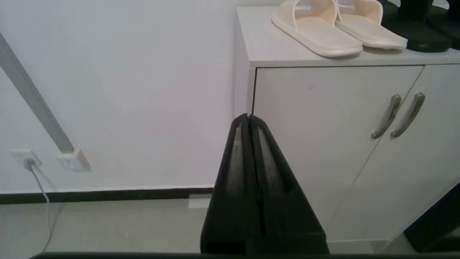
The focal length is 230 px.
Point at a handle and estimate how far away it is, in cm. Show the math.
Location: (395, 103)
Endpoints: (376, 138), (399, 96)
Span in the image = √((399 − 376)² + (138 − 96)²) = 48 px
Real span ≈ 9.3 cm
Depth = focal length × real span / span in the image = 230 × 9.3 / 48 = 44.6 cm
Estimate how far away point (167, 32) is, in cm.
61.6
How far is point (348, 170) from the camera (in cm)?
54.5
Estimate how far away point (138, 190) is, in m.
1.01
